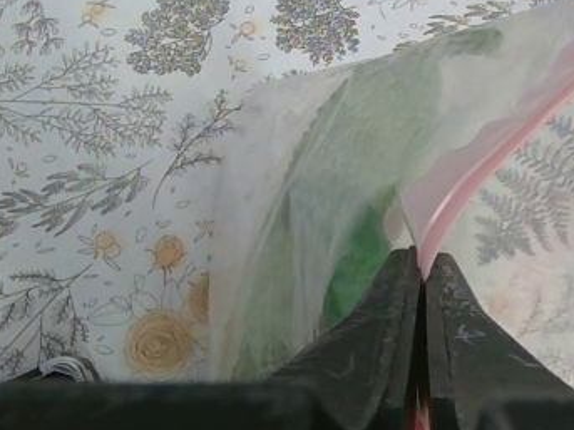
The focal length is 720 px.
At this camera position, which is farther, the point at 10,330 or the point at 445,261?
the point at 10,330

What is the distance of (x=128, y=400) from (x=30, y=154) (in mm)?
467

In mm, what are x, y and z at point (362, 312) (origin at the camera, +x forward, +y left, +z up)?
(108, -12, -14)

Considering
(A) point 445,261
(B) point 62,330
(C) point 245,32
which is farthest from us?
(C) point 245,32

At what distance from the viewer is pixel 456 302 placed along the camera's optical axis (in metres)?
0.110

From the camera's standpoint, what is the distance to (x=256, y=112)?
1.543ft

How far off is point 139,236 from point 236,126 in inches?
3.58

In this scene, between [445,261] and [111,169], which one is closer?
[445,261]

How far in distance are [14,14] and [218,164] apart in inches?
6.36

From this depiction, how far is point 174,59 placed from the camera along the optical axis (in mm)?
487

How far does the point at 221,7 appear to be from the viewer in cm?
49.3

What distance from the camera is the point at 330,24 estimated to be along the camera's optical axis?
491 mm

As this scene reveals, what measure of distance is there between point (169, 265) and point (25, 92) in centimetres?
14.1

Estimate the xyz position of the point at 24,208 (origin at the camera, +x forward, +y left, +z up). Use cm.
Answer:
(47.3, 15.4, 0.5)

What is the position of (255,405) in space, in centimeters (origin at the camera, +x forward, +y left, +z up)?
(3.5, 0.1, -0.9)

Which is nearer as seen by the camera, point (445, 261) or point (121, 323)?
point (445, 261)

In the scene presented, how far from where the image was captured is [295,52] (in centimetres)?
48.7

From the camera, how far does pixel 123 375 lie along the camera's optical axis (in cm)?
45.6

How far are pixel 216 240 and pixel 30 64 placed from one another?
0.163 metres

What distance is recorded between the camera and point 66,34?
49.0cm

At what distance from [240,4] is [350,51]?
80mm

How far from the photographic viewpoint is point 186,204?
471mm

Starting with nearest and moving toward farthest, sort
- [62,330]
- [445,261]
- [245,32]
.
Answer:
[445,261] → [62,330] → [245,32]
